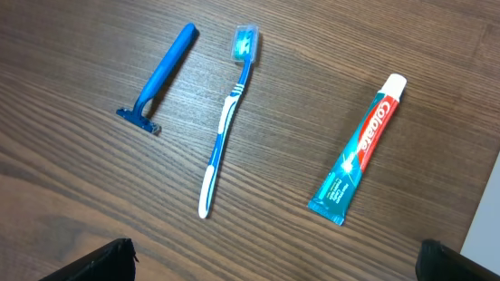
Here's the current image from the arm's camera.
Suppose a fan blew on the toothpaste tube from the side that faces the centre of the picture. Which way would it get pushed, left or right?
Right
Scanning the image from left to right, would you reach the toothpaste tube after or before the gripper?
After
